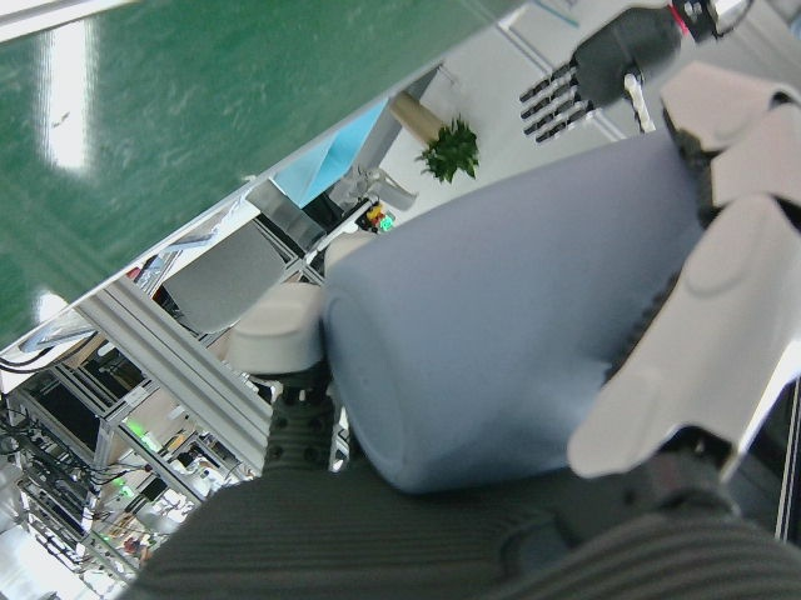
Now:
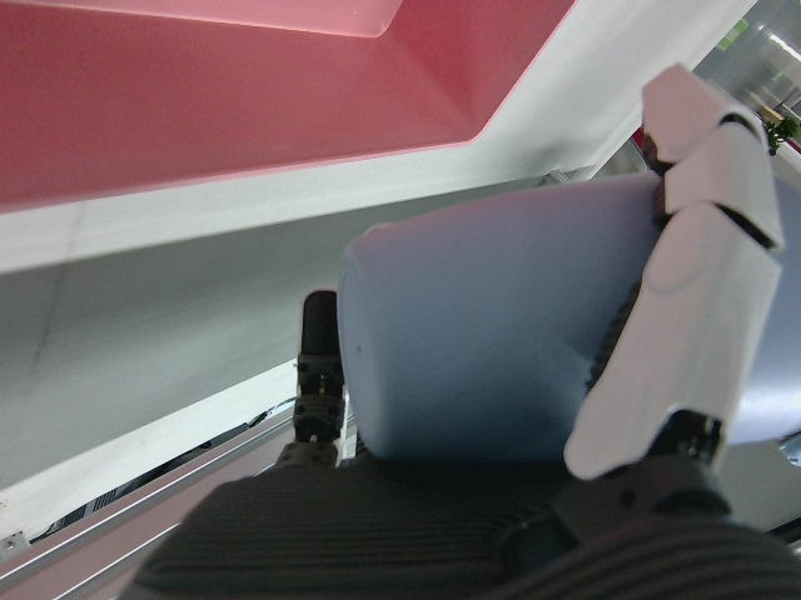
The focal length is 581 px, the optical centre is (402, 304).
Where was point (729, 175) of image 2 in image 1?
moved
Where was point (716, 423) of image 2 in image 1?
on the gripper
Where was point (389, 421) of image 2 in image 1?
moved
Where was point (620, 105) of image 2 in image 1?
out of view
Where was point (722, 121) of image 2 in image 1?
on the gripper
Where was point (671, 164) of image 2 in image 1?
on the gripper
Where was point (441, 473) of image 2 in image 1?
moved
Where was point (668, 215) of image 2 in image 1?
on the gripper
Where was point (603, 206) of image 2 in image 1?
moved
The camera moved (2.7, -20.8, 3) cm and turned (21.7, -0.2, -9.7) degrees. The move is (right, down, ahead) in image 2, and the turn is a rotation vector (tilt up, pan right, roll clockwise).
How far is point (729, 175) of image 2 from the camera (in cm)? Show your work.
In image 1: it moved, so can't triangulate
Depth by eye ≈ 8.6 cm
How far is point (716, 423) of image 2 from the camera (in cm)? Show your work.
In image 1: it moves with the camera, so can't triangulate
Depth by eye ≈ 7.5 cm
